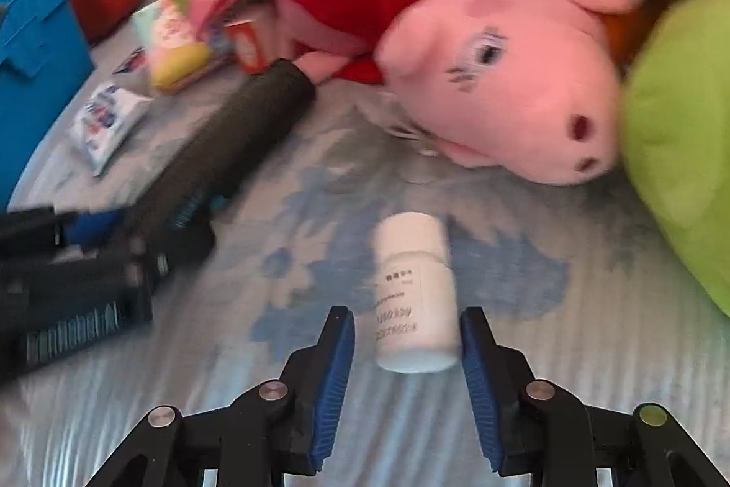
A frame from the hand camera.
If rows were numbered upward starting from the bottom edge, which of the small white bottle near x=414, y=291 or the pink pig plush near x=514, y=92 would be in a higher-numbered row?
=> the pink pig plush
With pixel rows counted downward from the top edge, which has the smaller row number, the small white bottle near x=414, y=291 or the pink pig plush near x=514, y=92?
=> the pink pig plush
